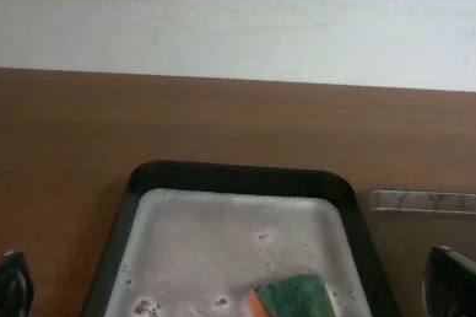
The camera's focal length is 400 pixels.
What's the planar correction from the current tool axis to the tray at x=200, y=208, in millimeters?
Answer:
left 26 millimeters, down 139 millimeters
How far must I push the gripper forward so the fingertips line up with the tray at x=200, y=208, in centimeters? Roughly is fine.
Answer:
21 centimeters
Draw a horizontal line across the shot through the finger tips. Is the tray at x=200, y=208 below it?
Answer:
no
